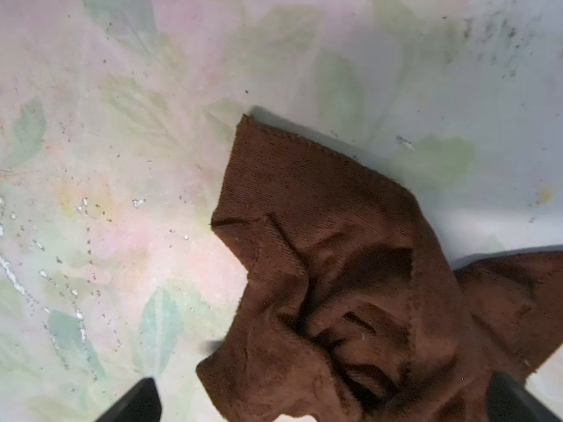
Does aligning the hand with the brown cloth at pixel [370, 341] involve moving right? Return a boolean.
True

Does the TCP fall short of the brown cloth at pixel [370, 341] after 100 millimeters along its heading? Return a boolean.
False

